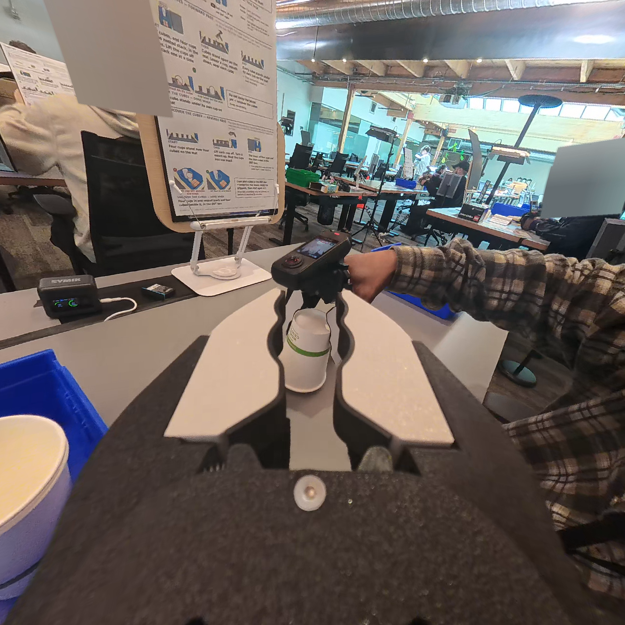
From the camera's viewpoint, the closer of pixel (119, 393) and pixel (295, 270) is pixel (295, 270).
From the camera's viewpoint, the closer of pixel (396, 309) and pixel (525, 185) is pixel (396, 309).
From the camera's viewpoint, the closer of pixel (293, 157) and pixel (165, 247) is pixel (165, 247).
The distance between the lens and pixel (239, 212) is 61.3 centimetres.
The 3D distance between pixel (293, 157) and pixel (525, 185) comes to 382.4 centimetres.
